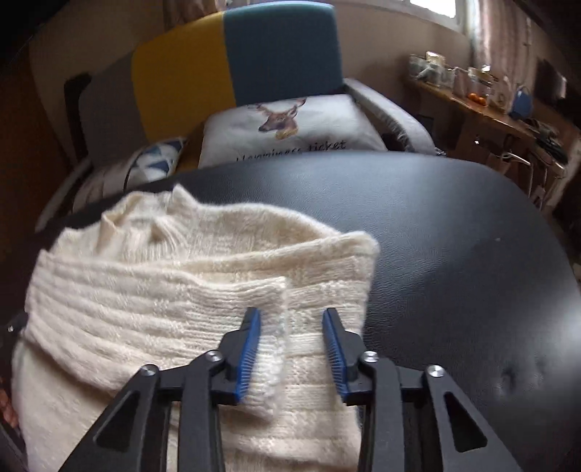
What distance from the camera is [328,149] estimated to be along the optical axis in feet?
1.648

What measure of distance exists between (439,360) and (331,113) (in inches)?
23.13

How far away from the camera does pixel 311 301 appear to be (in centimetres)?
12.4

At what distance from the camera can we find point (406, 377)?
6.3cm

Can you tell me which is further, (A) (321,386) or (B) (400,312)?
(B) (400,312)

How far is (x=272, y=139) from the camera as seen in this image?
498mm

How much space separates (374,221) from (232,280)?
0.136m

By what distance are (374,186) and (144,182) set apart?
581 mm

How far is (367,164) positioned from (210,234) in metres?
0.201

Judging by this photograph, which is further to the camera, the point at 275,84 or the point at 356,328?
the point at 275,84

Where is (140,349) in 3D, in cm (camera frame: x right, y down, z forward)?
(-9.8, 6.3, 11.3)

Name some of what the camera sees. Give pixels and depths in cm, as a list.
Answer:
- cream sweater [152,305]: 13.0 cm
- deer cushion [291,126]: 49.7 cm
- black bench [454,232]: 17.9 cm

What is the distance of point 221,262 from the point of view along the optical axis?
0.496ft

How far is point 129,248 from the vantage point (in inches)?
6.81

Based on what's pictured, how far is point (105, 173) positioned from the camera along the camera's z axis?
558 mm

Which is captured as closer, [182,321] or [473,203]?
[182,321]

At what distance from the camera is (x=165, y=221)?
0.606 feet

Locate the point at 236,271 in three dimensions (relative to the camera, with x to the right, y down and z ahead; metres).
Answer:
(-0.036, 0.012, 0.149)
